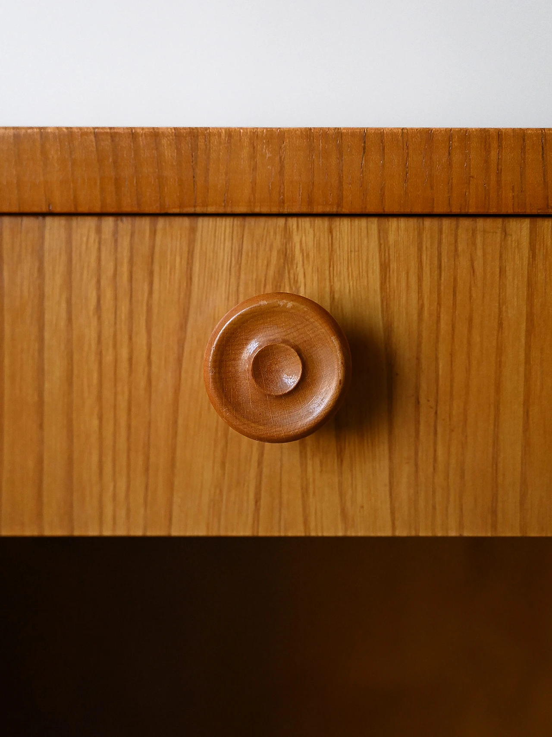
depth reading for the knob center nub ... 0.207 meters
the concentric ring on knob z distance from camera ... 0.207 meters
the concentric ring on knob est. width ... 0.040 meters
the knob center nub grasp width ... 0.014 meters
